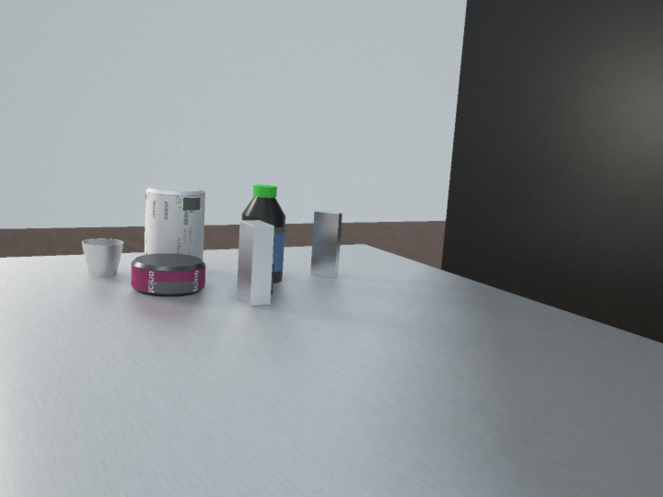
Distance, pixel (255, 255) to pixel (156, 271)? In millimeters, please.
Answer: 115 millimetres
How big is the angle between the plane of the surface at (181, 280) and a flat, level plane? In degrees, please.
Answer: 90°
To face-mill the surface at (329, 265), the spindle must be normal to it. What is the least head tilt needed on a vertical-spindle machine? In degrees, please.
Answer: 90°
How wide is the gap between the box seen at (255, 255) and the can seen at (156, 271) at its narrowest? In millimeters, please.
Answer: 43 millimetres
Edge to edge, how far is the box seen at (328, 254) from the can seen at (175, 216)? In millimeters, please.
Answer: 145 millimetres
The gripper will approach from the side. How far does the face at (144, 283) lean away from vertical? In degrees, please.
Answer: 0°
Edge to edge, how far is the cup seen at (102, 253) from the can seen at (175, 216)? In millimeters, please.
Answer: 26 millimetres
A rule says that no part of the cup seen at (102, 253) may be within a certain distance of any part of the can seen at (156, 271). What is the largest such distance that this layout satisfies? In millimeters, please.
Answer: 41 millimetres
